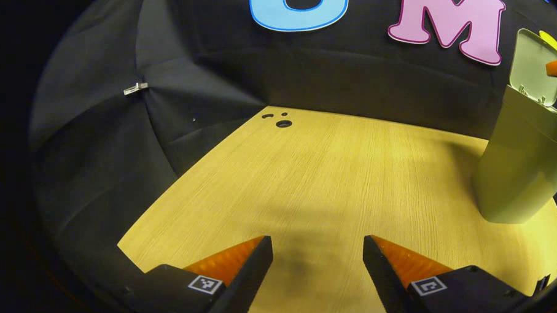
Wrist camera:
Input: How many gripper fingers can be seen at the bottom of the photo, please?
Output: Two fingers.
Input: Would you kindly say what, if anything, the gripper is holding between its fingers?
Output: The gripper isn't holding anything between its fingers.
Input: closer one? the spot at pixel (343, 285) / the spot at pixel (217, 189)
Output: The spot at pixel (343, 285).
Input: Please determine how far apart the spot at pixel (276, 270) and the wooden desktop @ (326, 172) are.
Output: 276 mm.
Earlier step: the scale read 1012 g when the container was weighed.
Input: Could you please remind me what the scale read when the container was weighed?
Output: 1012 g.
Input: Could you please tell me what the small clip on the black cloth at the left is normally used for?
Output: It is normally used to pinch and hold fabric or other thin material in place.
